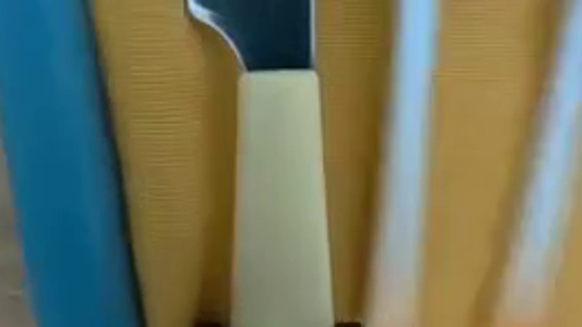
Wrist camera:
Determine the distance from the cream-handled knife @ 248,82 to the surface at 266,124. [cm] Format: JSON -> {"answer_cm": 0.6}
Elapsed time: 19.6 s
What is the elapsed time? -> 19.6 s
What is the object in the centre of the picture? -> A knife with a cream handle
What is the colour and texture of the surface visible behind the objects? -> Orange-yellow with fine ridges
How far does the cream-handled knife @ 248,82 lie from the point of view of this shot? [cm] Format: JSON -> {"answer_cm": 10.3}
Estimate how far from the lens the surface at 204,89 is. [cm] Format: JSON -> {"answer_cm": 10.3}
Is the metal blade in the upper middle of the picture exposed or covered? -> Exposed
